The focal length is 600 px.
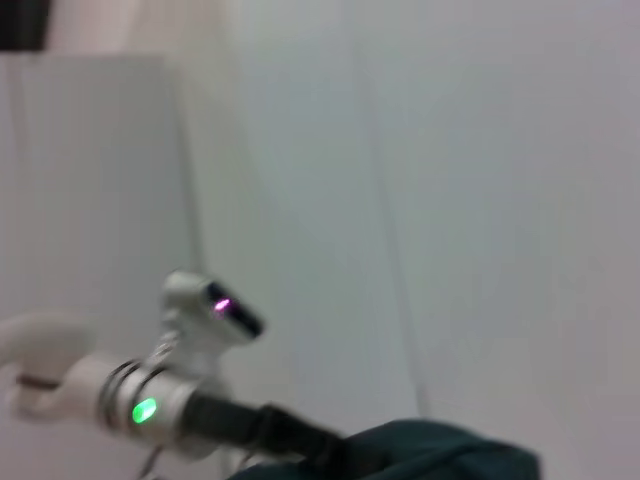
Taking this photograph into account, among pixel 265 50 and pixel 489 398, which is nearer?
pixel 489 398

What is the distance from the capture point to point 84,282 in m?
1.358

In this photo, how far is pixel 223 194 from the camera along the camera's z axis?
4.289 feet

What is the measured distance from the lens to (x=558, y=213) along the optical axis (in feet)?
1.877

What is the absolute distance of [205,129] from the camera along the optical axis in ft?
4.522

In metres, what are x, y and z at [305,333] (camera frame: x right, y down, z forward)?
(-0.036, 0.154, 1.018)

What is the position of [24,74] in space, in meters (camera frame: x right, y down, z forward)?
(-0.695, -0.387, 1.406)

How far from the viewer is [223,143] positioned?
128.7cm

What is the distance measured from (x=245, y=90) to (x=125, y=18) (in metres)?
0.981

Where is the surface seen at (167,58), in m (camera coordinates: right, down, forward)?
(-0.398, -0.460, 1.524)

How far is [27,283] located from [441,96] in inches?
40.64

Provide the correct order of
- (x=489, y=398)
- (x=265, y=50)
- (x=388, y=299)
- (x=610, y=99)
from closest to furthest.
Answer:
1. (x=610, y=99)
2. (x=489, y=398)
3. (x=388, y=299)
4. (x=265, y=50)

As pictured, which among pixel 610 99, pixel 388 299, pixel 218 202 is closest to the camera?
pixel 610 99

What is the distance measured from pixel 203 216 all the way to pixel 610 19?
1.064 m

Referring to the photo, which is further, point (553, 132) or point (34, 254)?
point (34, 254)

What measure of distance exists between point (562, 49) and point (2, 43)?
352.9cm

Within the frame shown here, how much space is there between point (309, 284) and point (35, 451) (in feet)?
2.384

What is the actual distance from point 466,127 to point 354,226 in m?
0.253

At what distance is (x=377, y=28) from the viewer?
78.5 cm

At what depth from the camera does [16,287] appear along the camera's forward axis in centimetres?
131.2

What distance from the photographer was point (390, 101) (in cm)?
77.2

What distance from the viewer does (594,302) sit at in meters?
0.547
